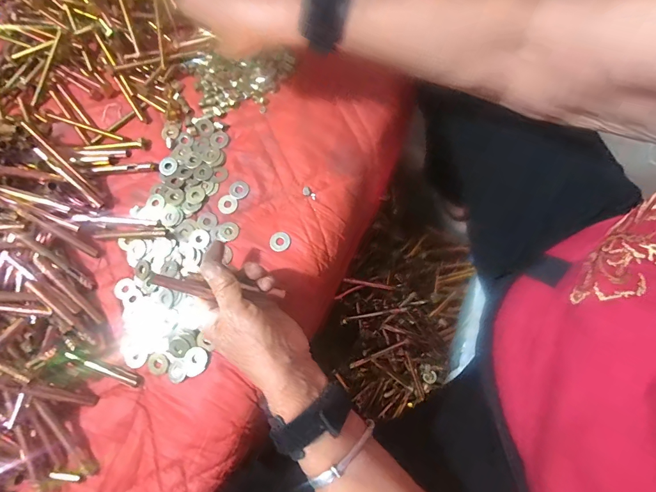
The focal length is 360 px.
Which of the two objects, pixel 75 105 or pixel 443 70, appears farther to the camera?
pixel 75 105

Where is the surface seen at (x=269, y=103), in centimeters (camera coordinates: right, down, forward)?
(-7.1, -17.3, 43.8)

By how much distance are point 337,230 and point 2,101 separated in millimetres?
445

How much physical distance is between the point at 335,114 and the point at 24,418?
0.435 metres

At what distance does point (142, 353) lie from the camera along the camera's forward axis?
363 millimetres

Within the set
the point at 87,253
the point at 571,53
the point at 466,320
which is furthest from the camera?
the point at 466,320

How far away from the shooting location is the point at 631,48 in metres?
0.213

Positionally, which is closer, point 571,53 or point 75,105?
point 571,53

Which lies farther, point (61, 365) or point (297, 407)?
point (61, 365)

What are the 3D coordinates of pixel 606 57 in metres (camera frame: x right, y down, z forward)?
(0.174, -0.118, 0.225)

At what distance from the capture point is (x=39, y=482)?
0.324 meters

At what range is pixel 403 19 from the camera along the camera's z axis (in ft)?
0.922

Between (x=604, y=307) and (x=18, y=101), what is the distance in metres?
0.642

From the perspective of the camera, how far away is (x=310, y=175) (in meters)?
0.402

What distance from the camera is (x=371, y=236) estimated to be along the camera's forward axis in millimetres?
666

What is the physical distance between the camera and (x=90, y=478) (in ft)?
1.095

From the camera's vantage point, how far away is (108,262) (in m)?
0.395

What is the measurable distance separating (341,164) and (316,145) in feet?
0.117

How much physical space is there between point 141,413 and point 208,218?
8.07 inches

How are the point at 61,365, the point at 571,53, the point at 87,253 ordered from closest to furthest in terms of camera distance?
the point at 571,53, the point at 61,365, the point at 87,253

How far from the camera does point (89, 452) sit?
0.336 meters

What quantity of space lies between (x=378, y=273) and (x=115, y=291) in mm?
394

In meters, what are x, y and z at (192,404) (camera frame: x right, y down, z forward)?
(-0.130, 0.151, 0.344)
